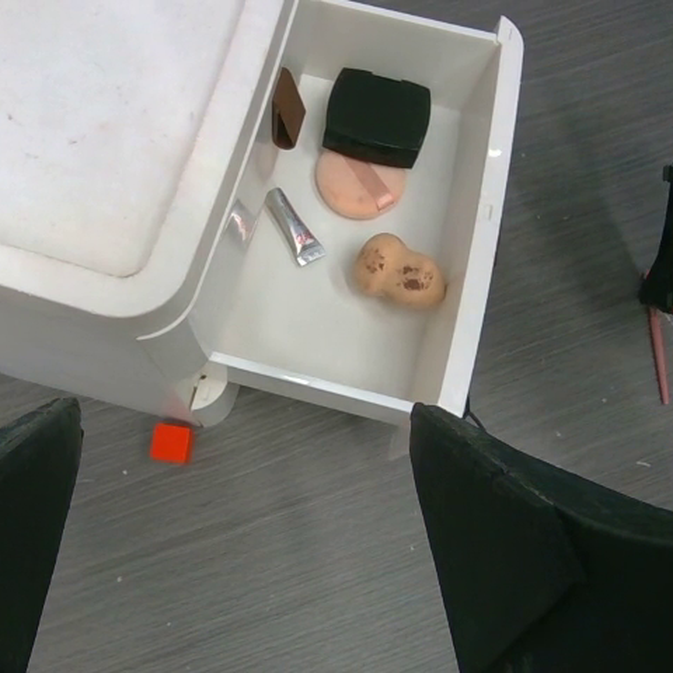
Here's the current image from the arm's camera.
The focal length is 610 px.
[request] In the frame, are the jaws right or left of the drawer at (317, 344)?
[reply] left
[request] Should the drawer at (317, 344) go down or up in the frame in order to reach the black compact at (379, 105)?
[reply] up
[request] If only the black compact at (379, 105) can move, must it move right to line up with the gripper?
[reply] no
